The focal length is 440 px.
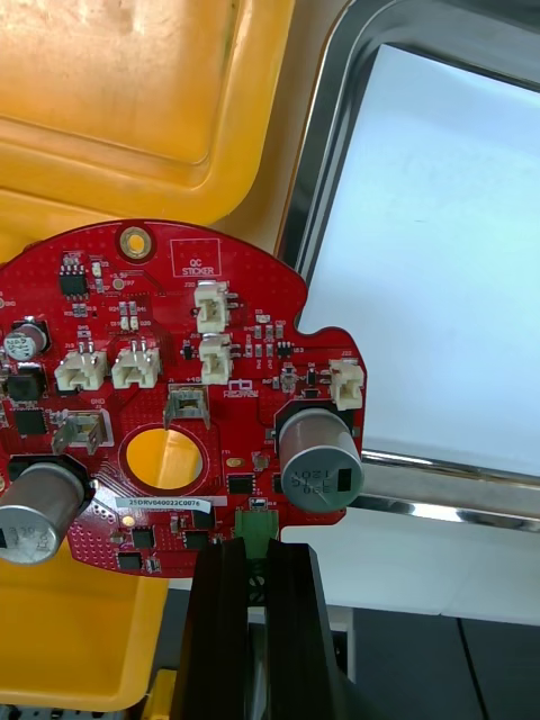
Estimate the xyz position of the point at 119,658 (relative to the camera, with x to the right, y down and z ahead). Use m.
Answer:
(-0.093, 0.206, 0.291)

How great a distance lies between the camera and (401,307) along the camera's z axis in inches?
9.72

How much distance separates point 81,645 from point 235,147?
325 mm

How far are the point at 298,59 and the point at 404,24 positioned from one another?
0.150ft

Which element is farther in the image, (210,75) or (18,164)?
(210,75)

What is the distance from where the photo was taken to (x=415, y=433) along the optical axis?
11.18 inches

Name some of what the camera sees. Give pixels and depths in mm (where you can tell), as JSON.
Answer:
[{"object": "metal tray", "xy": [321, 147], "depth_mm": 186}, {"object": "circuit board", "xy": [169, 383]}]

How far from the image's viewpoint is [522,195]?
22.6cm

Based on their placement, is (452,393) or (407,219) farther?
(452,393)

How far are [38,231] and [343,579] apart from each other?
1.041 ft

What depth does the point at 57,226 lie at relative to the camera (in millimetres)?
158

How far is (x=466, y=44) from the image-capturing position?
0.615ft

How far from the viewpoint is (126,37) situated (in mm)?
189

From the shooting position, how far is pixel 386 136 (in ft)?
0.691

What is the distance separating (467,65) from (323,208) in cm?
8.9

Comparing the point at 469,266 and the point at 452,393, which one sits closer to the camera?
the point at 469,266

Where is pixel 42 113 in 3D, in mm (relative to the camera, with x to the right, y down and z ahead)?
(-99, -107, 199)

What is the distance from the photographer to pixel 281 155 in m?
0.214
